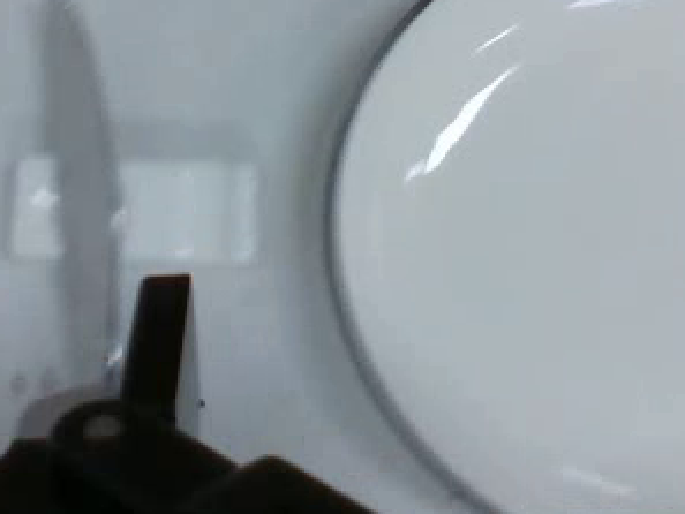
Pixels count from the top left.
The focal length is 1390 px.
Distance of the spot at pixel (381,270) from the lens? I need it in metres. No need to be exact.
0.40
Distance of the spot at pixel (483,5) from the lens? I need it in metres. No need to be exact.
0.40
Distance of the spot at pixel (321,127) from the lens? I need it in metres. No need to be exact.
0.42
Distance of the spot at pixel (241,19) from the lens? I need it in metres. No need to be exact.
0.42
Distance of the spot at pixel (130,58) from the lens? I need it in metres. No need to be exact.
0.42
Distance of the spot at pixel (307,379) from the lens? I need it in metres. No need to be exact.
0.41
